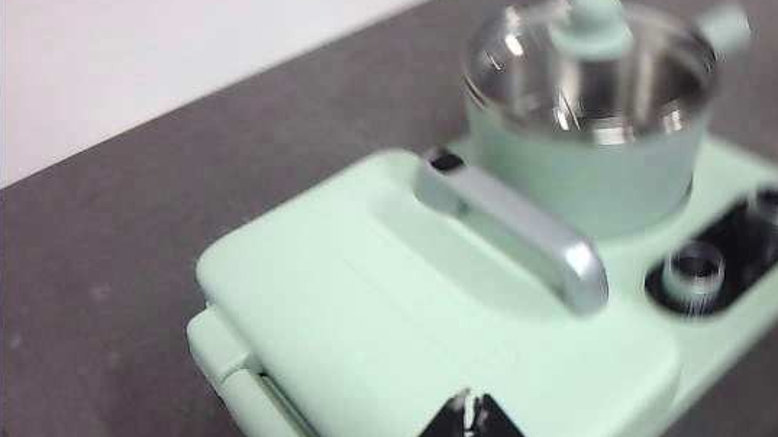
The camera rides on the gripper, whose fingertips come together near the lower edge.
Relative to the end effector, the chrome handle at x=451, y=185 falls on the left.
